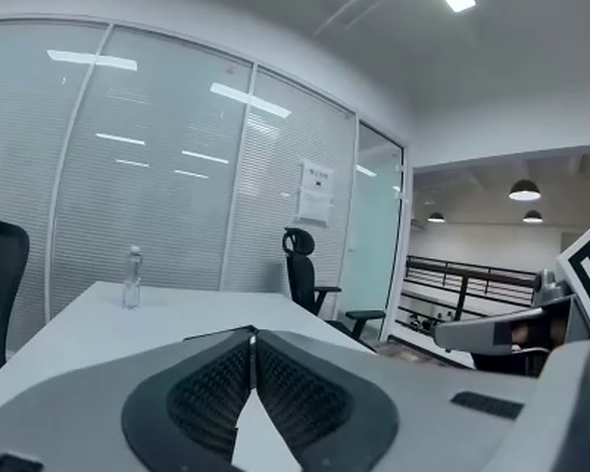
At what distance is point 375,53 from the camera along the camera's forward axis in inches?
88.63

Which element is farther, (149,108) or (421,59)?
(421,59)

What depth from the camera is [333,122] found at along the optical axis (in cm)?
187.2

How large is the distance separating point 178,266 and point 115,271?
1.258ft

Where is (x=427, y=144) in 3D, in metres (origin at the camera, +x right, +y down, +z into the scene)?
(1.650, -1.079, 2.492)

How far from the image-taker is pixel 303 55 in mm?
1687

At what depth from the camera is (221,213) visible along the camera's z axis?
1.36 m

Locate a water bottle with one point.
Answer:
(133, 278)

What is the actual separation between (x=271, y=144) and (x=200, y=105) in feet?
1.86

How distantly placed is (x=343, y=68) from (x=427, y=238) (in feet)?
13.25

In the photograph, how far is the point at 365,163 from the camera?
85.24 inches

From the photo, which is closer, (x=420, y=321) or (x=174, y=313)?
(x=174, y=313)

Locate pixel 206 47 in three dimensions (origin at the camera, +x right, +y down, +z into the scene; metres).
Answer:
(-0.574, -1.366, 1.204)

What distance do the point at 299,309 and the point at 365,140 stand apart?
1.85m

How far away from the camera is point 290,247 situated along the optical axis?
161.6 cm

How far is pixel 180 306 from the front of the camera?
0.79 meters

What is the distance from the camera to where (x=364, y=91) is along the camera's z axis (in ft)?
6.96

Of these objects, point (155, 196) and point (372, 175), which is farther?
point (372, 175)
